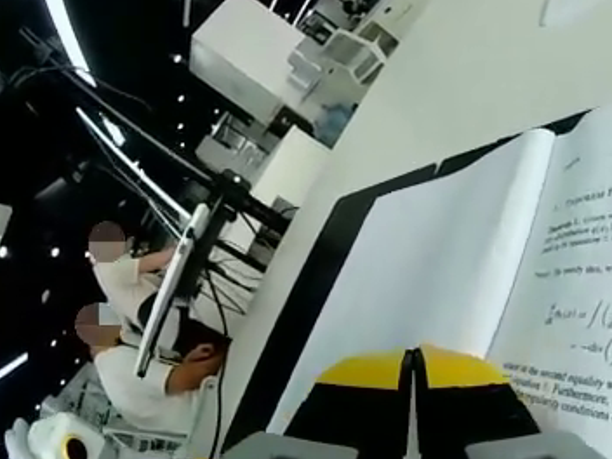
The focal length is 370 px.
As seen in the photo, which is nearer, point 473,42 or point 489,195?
point 489,195

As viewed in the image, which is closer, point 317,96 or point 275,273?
point 275,273

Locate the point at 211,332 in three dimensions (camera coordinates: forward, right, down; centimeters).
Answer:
(178.1, -49.9, 52.0)

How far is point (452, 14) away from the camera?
1.437 feet

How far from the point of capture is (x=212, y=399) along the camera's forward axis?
1.586 feet

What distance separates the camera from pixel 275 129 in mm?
4638

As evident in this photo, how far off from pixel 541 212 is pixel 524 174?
24 mm

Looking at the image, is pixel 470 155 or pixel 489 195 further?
pixel 470 155

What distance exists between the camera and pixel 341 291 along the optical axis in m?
0.267

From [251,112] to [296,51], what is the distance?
4.717 ft

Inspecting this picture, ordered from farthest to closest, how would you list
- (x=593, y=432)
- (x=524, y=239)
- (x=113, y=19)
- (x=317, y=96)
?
(x=317, y=96), (x=113, y=19), (x=524, y=239), (x=593, y=432)

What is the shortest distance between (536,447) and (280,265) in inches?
18.17

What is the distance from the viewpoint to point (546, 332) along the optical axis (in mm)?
86

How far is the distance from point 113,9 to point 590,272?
4018 millimetres

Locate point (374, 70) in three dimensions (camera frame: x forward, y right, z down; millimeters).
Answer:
(2957, 556, -1388)

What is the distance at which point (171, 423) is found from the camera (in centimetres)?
126.7

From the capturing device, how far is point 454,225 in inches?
6.66

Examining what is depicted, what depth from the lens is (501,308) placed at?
109 mm

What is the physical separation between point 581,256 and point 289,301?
0.316m

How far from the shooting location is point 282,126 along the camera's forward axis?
178.55 inches

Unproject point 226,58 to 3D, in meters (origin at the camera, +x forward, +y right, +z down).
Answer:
(4.132, -1.077, -2.036)

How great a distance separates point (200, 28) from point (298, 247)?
4.663 metres

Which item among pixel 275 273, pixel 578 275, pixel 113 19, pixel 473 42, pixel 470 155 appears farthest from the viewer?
pixel 113 19
